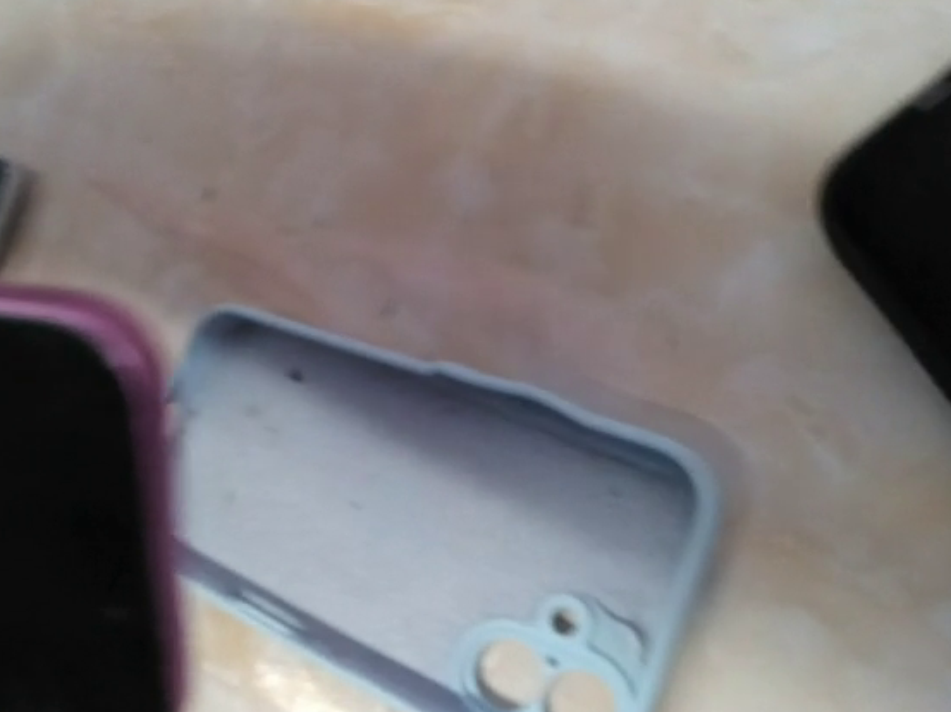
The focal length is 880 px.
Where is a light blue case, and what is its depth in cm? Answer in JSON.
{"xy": [404, 515], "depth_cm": 21.0}
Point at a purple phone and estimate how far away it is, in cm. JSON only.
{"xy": [26, 583], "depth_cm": 11.0}
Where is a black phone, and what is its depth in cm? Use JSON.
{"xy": [896, 196], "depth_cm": 16.3}
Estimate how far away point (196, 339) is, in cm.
25.9
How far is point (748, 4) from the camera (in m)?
0.194
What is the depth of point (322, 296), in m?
0.238
